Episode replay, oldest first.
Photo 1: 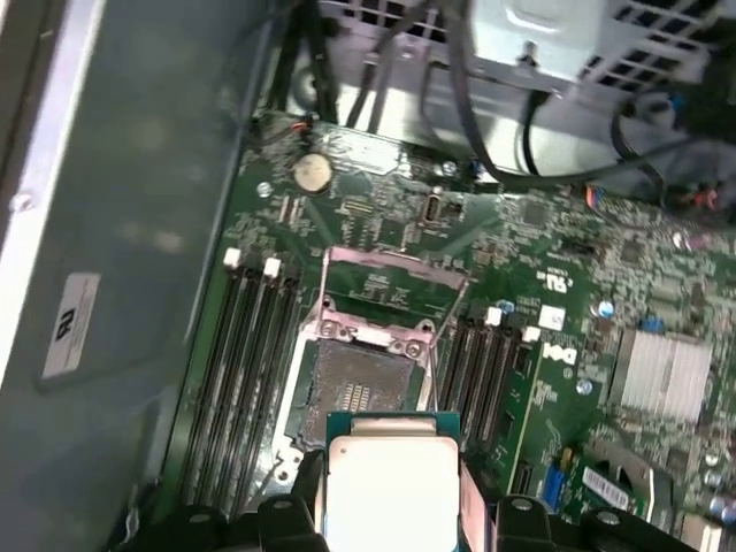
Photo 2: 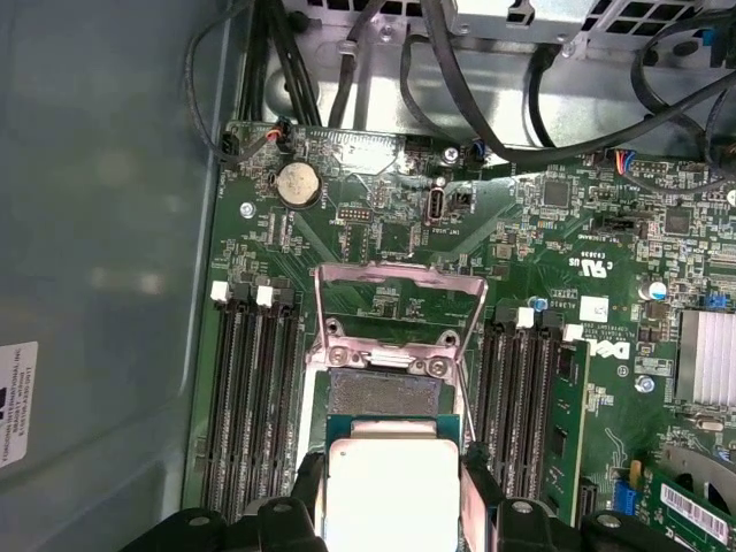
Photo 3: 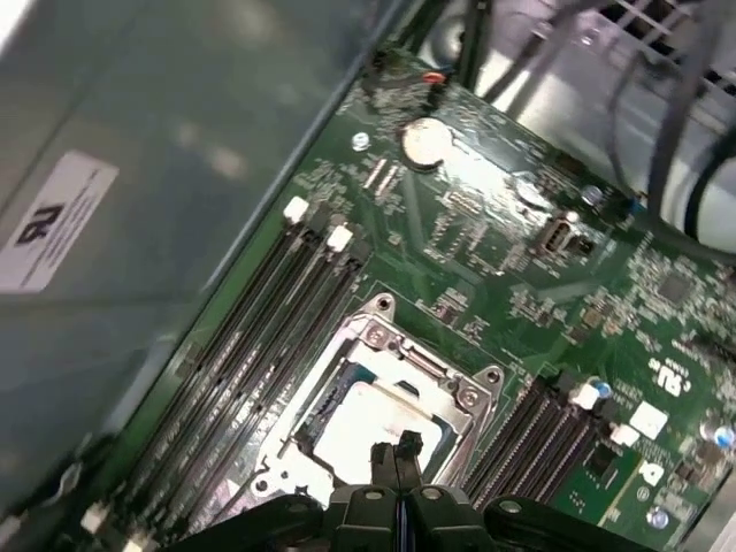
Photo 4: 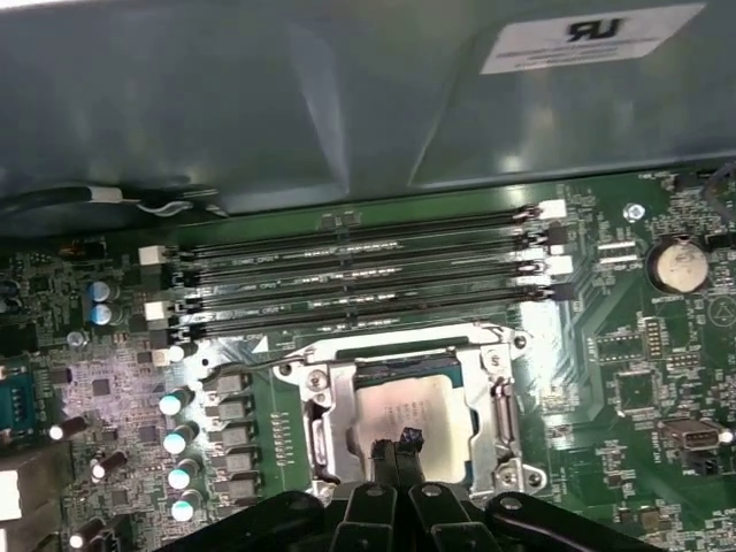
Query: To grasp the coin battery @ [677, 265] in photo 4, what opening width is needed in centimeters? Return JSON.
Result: {"estimate_cm": 2.3}
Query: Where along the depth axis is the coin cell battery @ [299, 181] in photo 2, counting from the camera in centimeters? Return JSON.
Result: {"estimate_cm": 21.7}
